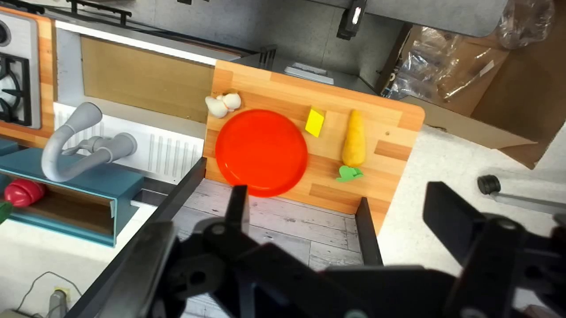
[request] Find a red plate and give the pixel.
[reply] column 261, row 152
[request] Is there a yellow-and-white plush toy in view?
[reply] no
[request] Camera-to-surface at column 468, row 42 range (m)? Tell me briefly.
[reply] It's about 1.039m away.
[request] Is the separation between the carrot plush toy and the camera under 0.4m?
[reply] no
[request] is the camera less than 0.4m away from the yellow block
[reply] no
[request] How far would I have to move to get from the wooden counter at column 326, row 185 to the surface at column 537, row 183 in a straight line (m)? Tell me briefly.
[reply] Just about 0.970m.
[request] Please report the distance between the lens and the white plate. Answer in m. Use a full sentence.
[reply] I can't answer that: there isn't a white plate in the photo.
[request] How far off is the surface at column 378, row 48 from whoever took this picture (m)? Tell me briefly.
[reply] Estimated at 1.140m.
